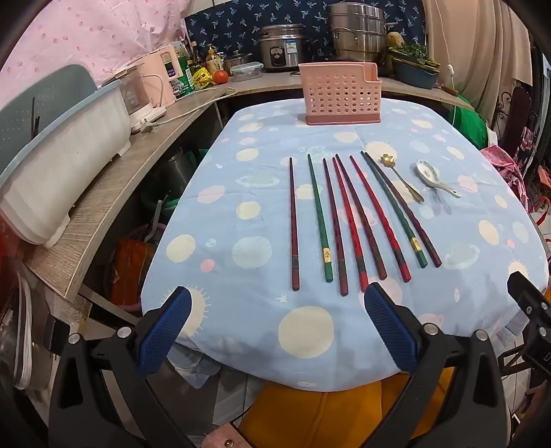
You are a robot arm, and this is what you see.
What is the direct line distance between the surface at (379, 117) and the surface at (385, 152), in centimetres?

16

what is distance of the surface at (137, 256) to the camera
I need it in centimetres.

42

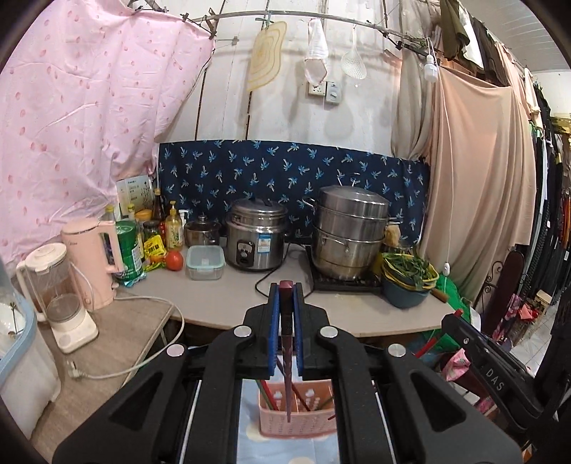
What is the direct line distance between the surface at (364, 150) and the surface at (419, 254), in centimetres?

64

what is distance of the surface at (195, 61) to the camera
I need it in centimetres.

82

